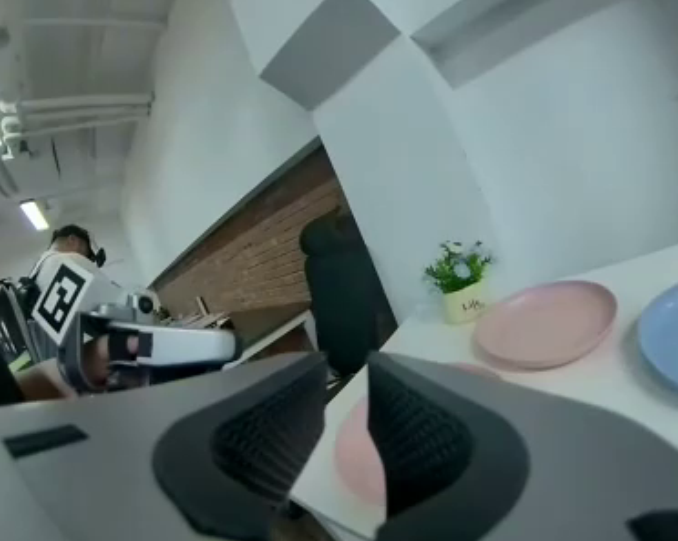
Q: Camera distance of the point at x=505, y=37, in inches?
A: Around 20.8in
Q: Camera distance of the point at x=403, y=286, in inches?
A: Around 33.7in
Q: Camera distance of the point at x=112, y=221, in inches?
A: Around 180.3in
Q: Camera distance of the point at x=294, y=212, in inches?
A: Around 54.9in
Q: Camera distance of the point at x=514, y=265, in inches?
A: Around 23.8in
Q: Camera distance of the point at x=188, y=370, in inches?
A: Around 8.5in
